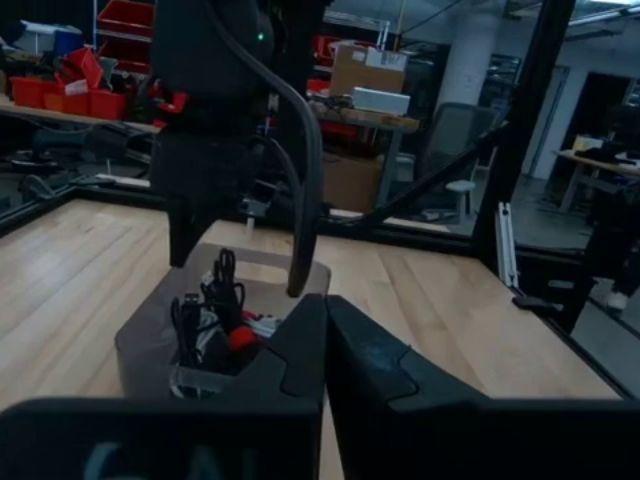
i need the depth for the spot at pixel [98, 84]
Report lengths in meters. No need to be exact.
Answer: 2.35 m
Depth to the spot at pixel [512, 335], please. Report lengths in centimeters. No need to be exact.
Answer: 56 cm
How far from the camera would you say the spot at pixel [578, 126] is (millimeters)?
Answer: 5214 mm
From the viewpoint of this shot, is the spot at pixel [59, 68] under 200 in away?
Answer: yes
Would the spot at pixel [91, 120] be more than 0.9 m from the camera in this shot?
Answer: yes
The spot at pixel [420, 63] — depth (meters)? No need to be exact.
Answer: 4.70 m
